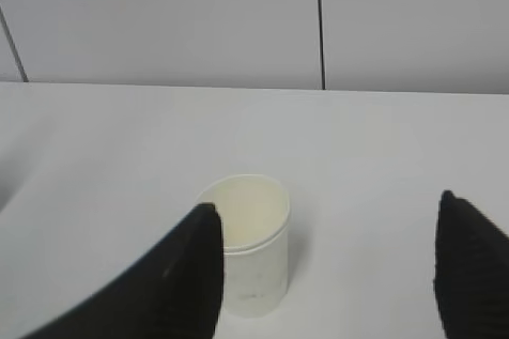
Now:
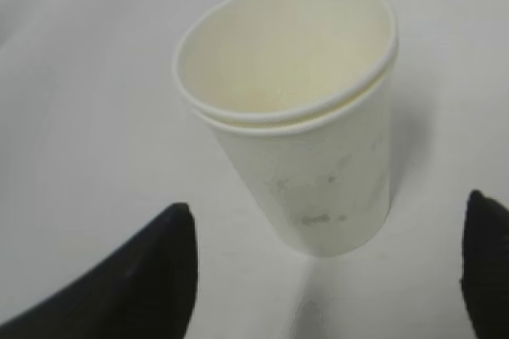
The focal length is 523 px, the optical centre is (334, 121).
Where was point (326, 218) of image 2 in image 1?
[255, 296]
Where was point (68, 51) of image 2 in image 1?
[76, 190]
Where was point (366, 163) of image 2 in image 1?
[275, 267]
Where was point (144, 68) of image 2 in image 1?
[133, 204]
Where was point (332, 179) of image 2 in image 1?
[259, 275]
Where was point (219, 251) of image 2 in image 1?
hidden
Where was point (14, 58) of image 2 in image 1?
[34, 193]
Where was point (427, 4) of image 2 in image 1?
[312, 167]
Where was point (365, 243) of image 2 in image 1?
[273, 310]
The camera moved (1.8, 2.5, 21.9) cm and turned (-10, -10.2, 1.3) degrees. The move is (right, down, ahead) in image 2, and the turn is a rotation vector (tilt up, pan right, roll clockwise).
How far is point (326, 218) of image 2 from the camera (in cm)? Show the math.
Same point in image 1: (255, 296)
Lens distortion: small
With the camera's turn undone = (255, 296) rotated by (10, 10.2, -1.3) degrees = (353, 198)
Parallax in x = 353 - 326 = 27 px
Pixels from centre = 353 - 334 = 19 px
Depth = (focal length * move right - pixels from centre * move ahead) / parallax = (523 * 1.8 - 19 * 21.9) / 27 = (941.4 - 416.1) / 27 = 525.3 / 27 = 19.5 cm
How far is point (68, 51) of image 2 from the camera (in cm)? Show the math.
Same point in image 1: (76, 190)
Lens distortion: small
With the camera's turn undone = (76, 190) rotated by (10, 10.2, -1.3) degrees = (186, 101)
Parallax in x = 186 - 68 = 118 px
Pixels from centre = 186 - 334 = -148 px
Depth = (focal length * move right - pixels from centre * move ahead) / parallax = (523 * 1.8 - (-148) * 21.9) / 118 = (941.4 - (-3241.2)) / 118 = 4182.6 / 118 = 35.4 cm
